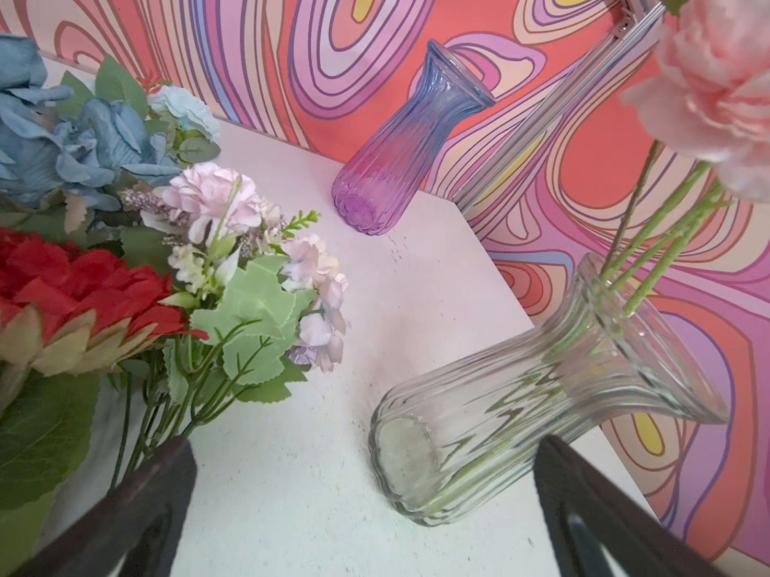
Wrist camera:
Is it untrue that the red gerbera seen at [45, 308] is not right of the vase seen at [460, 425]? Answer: no
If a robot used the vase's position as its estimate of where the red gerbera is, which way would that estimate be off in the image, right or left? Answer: right
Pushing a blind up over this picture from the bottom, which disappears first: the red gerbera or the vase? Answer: the vase
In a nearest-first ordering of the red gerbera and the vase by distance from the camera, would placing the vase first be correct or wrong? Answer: wrong
